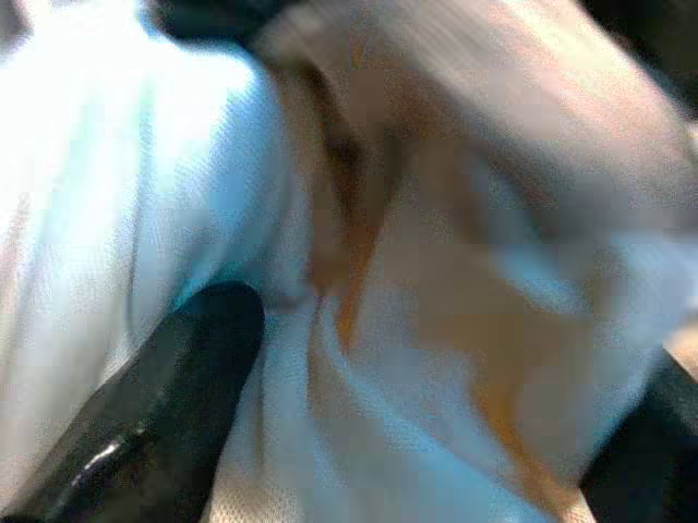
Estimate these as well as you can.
Estimate, in the real 3D scene, the distance from point [75, 43] to point [130, 223].
A) 58 millimeters
B) 35 millimeters
B)
Checking: how far is point [160, 134] from my camera right now?
A) 76 millimeters
B) 343 millimeters
C) 161 millimeters
D) 36 millimeters
A)
Compute the depth of point [247, 120] in camera coordinates.
A) 206 millimeters
B) 128 millimeters
C) 49 millimeters
D) 79 millimeters
D)
Checking: how far is point [75, 43] from my camera right now?
A) 79 millimeters
B) 162 millimeters
C) 678 millimeters
D) 331 millimeters
A)
